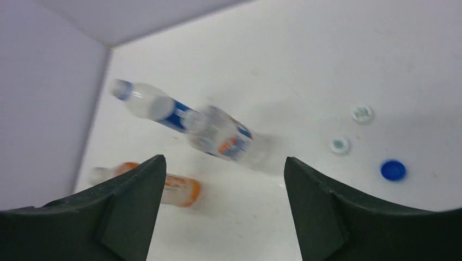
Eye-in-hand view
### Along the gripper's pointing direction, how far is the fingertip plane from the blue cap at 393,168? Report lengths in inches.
~3.5 inches

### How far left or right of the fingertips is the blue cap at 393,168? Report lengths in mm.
right 238 millimetres

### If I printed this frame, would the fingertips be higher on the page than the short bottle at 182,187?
yes

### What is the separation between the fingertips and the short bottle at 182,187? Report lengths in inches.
~12.6 inches

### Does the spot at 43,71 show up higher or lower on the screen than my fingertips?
higher

